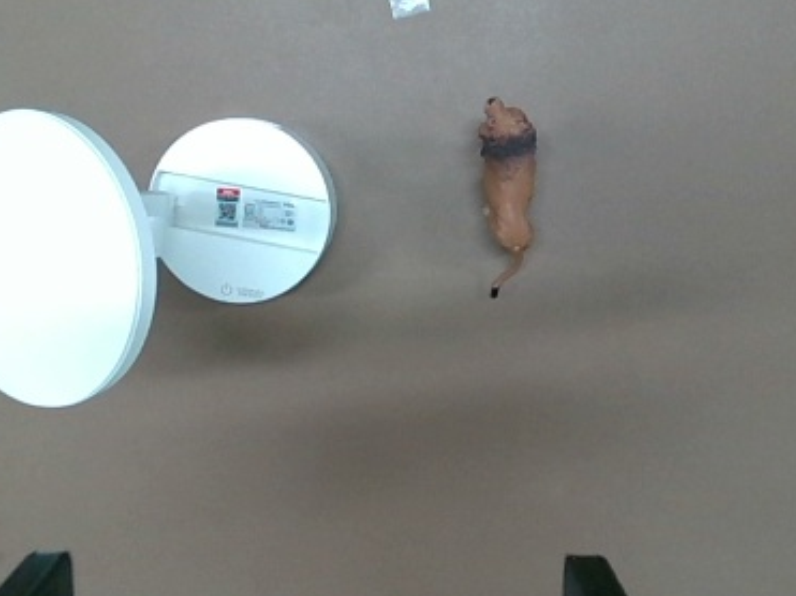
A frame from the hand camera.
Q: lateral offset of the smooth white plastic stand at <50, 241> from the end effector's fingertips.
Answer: 114 mm left
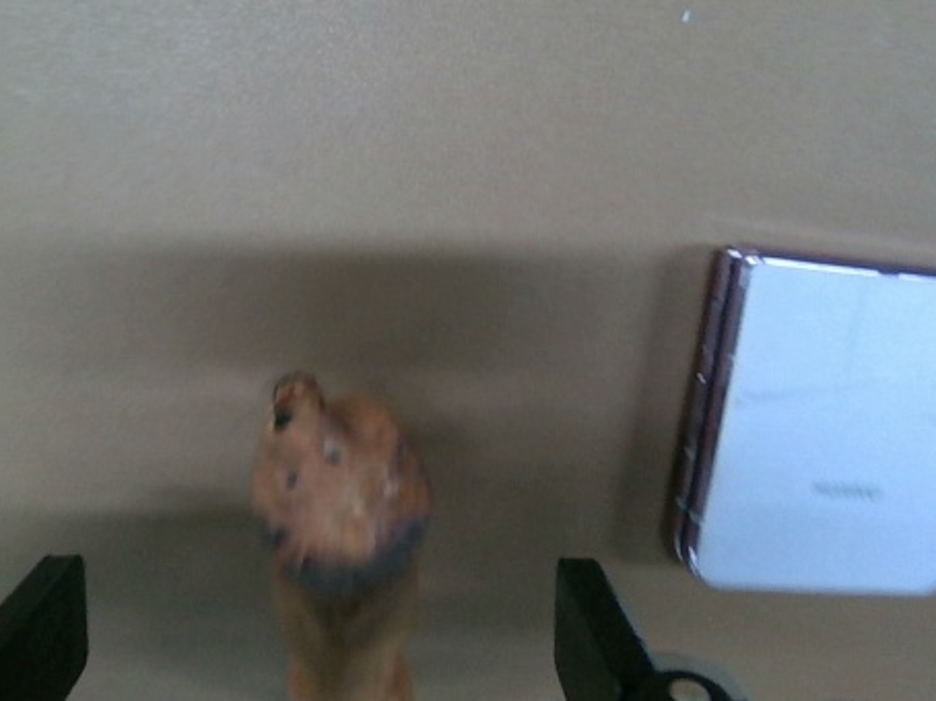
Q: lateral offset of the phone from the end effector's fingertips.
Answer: 127 mm right
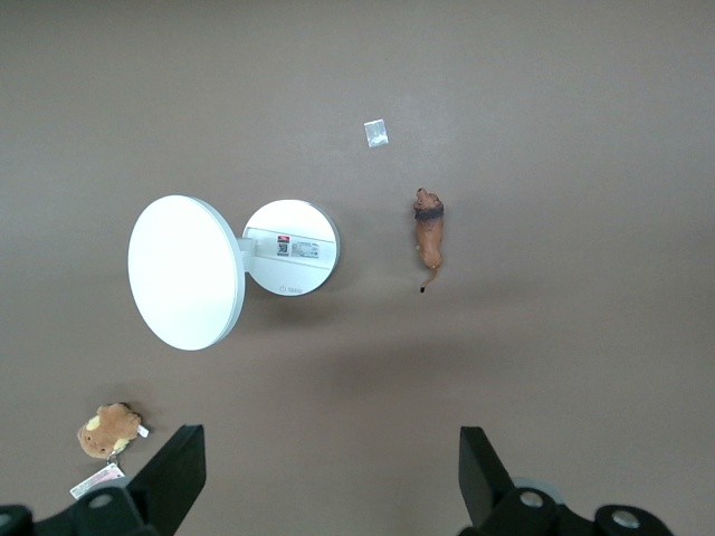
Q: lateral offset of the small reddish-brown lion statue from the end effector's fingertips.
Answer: 83 mm right
